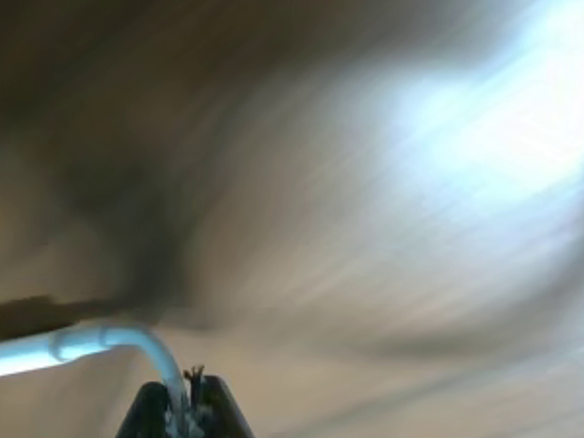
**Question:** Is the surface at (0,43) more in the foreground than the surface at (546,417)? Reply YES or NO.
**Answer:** YES

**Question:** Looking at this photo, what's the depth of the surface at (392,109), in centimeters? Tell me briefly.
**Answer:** The surface at (392,109) sits about 7.4 centimetres away.

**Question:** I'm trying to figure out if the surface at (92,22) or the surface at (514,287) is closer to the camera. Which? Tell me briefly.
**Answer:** The surface at (92,22) sits closer.

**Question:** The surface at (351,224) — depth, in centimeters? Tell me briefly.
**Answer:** I'd say 8.6 centimetres.

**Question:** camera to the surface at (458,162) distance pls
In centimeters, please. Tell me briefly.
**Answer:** Approximately 7.9 centimetres.

